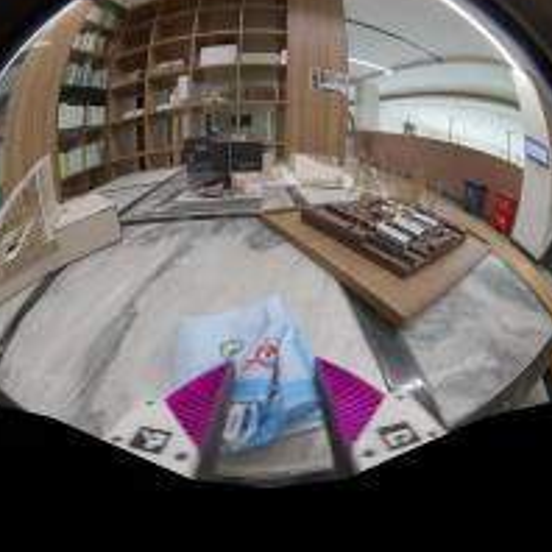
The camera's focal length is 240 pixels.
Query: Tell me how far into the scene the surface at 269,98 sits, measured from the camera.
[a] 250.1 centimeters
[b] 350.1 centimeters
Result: [a]
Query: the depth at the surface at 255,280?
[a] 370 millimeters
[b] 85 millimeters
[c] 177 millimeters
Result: [a]
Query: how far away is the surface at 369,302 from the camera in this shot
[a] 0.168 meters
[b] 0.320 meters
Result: [b]
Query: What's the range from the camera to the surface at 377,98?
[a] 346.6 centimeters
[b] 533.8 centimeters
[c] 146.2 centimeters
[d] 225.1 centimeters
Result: [b]
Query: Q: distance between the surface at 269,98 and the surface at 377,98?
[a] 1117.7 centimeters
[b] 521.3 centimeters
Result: [b]
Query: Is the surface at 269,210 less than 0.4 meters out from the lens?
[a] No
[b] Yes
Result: [a]
